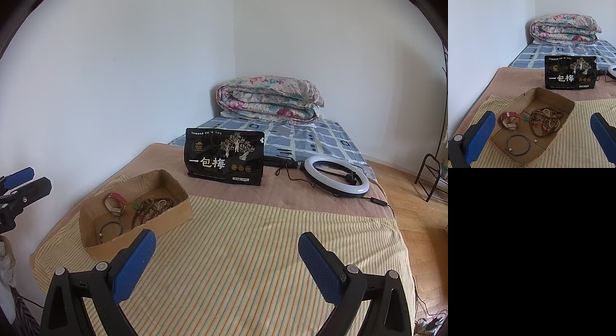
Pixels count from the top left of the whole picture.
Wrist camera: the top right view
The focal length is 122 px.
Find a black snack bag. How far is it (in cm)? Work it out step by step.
Pixel: (570, 73)
Edge pixels: (570, 55), (570, 90)
Apparent size = 90 - 55 = 35 px
True size: about 15.2 cm
Distance from the camera = focal length * true size / apparent size = 122 * 15.2 / 35 = 53.0 cm
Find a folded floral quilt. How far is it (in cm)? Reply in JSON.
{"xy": [565, 30], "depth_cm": 115.0}
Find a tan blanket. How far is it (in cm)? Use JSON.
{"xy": [517, 81], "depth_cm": 60.9}
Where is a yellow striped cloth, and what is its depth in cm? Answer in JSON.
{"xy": [580, 138], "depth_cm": 31.8}
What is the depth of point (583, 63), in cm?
50.5
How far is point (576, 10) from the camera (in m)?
1.417
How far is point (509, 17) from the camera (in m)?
0.763
